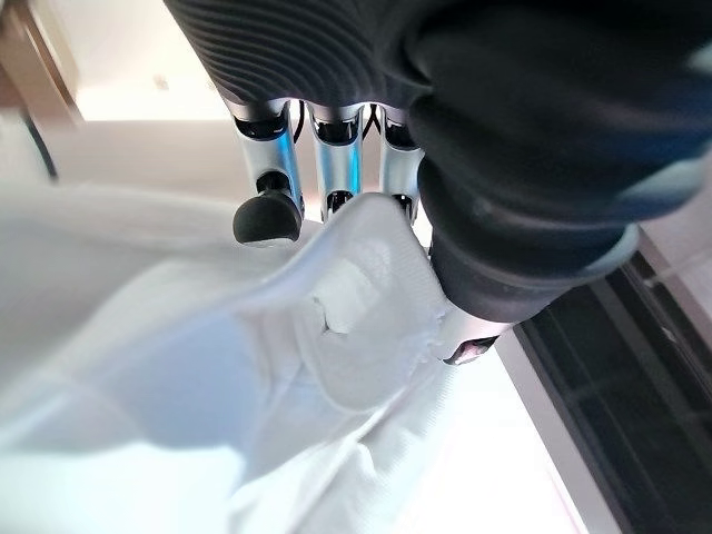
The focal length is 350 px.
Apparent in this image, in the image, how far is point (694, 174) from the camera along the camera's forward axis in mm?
56

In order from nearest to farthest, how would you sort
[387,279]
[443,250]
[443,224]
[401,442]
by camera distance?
[443,224] < [443,250] < [387,279] < [401,442]

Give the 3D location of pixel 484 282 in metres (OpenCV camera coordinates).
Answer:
(0.033, -0.002, 0.098)

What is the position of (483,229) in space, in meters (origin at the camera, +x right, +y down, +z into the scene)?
(0.025, -0.012, 0.074)

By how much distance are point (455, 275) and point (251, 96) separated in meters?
0.078

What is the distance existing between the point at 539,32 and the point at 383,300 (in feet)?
0.322

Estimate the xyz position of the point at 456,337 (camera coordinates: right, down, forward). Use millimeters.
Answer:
(33, 18, 127)

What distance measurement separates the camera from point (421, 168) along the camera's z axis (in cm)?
8.7

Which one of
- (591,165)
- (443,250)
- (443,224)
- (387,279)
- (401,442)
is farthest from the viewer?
(401,442)

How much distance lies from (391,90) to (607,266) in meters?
0.060

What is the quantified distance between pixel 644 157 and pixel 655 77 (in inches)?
0.48

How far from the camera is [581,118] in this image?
4.8cm

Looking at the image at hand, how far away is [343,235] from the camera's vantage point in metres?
0.128

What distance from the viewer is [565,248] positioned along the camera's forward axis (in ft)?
0.239

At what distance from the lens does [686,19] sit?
5.8 centimetres

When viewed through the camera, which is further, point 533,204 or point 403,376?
point 403,376

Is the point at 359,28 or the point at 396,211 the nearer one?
the point at 359,28

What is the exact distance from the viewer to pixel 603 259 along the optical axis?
0.074 metres

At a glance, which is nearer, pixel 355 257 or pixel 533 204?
pixel 533 204

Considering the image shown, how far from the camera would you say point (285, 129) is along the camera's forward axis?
5.43 inches

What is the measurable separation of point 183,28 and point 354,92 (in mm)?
40

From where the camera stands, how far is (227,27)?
0.075 meters

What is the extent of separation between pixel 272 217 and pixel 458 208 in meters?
0.101
